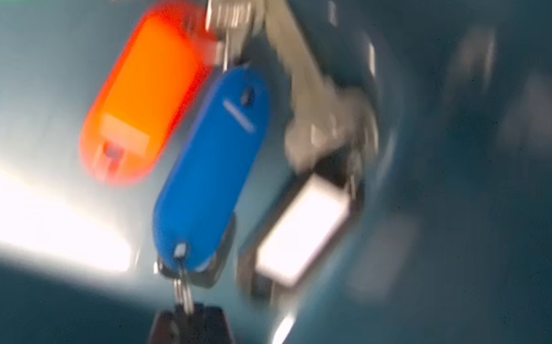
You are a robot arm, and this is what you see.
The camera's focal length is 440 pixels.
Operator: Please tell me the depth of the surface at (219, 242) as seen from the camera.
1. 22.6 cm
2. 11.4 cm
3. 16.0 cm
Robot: 2
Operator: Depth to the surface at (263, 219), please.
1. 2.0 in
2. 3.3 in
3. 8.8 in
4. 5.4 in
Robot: 4
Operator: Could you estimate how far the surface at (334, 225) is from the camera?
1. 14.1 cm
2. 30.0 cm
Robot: 1
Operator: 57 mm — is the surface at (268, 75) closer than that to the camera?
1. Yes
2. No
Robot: 2
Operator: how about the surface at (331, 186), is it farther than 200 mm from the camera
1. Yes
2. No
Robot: 2
